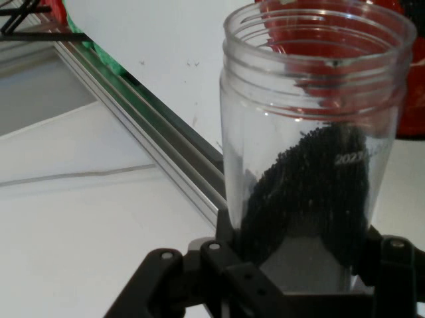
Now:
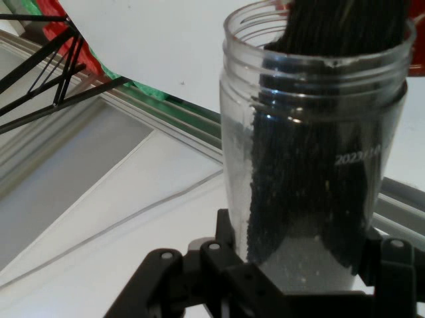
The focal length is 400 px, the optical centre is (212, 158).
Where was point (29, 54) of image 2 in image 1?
out of view
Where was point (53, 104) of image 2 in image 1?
[0, 32]
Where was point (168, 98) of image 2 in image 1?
[124, 75]
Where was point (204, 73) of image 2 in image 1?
[168, 61]
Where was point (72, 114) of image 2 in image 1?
[16, 53]
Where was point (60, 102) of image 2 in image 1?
[7, 33]
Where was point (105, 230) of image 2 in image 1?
[4, 183]
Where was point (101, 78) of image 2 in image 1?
[62, 28]
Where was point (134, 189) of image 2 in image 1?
[53, 152]
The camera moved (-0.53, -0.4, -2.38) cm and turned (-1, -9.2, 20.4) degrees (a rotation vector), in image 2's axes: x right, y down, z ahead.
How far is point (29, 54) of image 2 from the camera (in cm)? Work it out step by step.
Same point in image 1: out of view, so can't triangulate
Estimated depth ≈ 150.4 cm
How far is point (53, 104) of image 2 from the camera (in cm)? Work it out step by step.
Same point in image 1: (0, 32)
Lens distortion: small
Corrected for the turn = (0, 32) rotated by (1, 9.2, -20.4) degrees = (46, 99)
Parallax in x = 46 - 53 = -7 px, too small to triangulate
Estimated depth ≈ 81.2 cm
